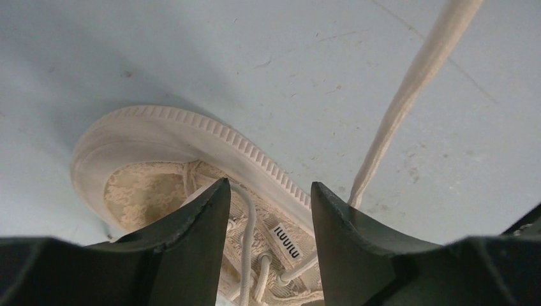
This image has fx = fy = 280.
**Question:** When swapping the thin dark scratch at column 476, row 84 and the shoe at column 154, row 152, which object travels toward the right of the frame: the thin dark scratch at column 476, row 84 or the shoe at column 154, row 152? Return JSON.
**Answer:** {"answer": "the shoe"}

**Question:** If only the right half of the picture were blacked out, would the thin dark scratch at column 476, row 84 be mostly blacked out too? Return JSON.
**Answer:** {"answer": "yes"}

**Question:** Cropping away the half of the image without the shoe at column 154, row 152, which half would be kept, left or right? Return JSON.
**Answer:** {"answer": "left"}

